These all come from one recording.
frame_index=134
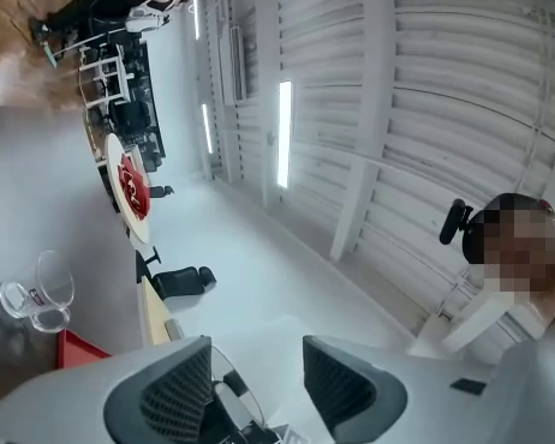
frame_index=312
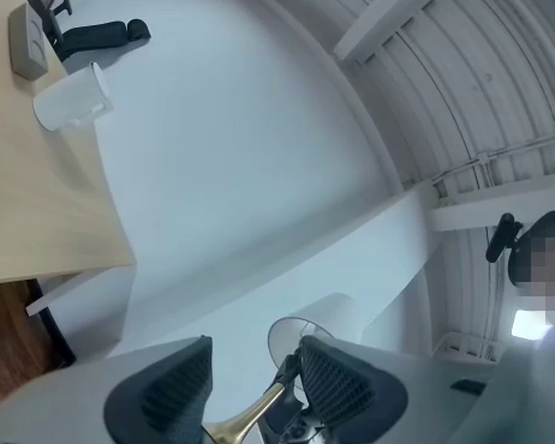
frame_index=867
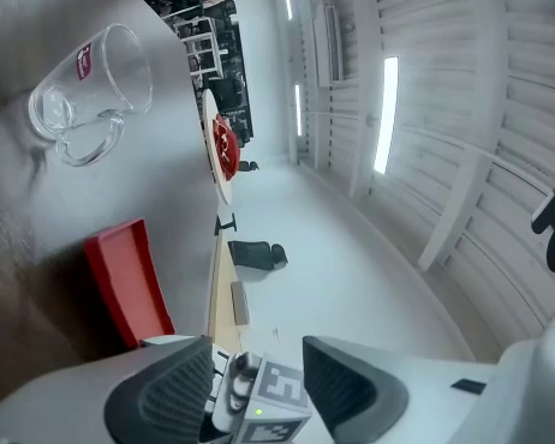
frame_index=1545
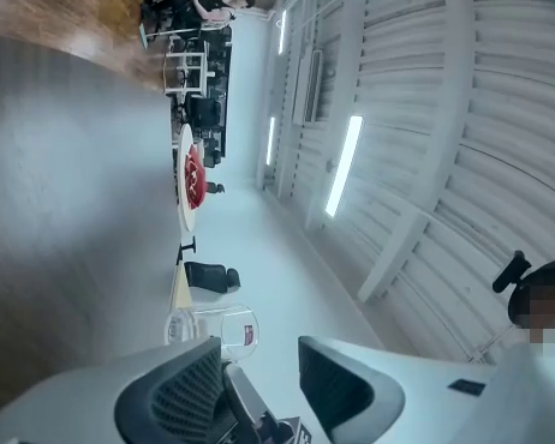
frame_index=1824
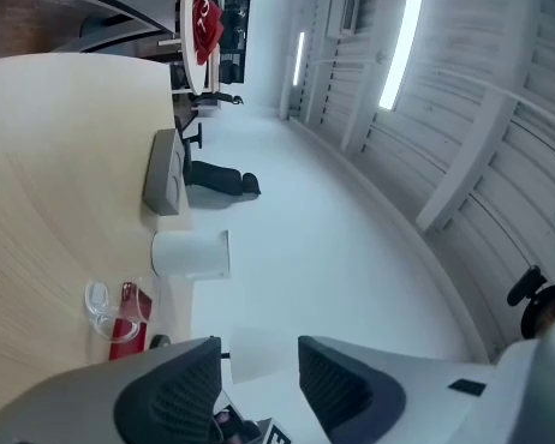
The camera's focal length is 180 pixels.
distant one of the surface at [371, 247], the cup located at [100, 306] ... the surface at [371, 247]
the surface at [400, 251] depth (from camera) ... 5.0 ft
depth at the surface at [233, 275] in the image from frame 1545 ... 7.8 ft
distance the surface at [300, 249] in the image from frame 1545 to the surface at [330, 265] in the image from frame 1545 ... 2.4 ft
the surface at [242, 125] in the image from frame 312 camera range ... 3.6 ft
